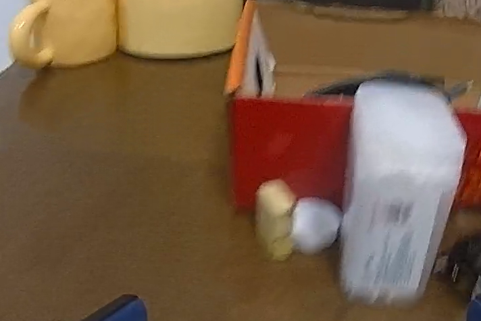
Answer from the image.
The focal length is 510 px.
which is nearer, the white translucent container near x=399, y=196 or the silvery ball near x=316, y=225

the white translucent container

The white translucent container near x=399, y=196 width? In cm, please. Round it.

~4 centimeters

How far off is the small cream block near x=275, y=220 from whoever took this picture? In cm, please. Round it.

~24 centimeters

